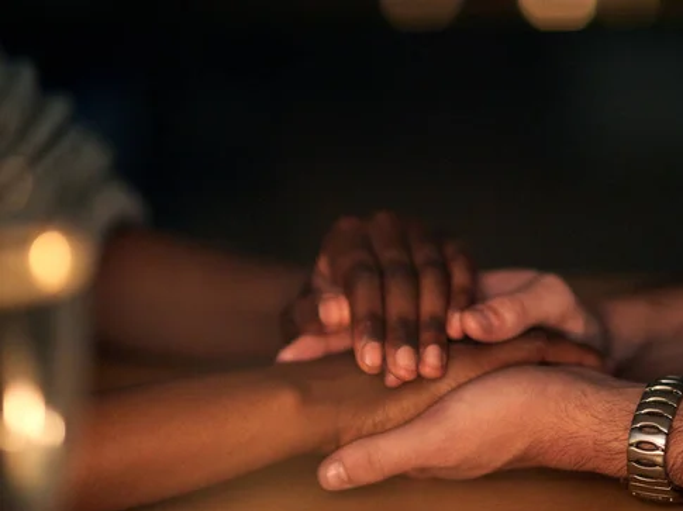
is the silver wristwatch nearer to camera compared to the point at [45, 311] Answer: no
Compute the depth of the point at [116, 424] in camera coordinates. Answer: 87.6 centimetres
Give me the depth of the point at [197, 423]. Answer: 88.7 centimetres
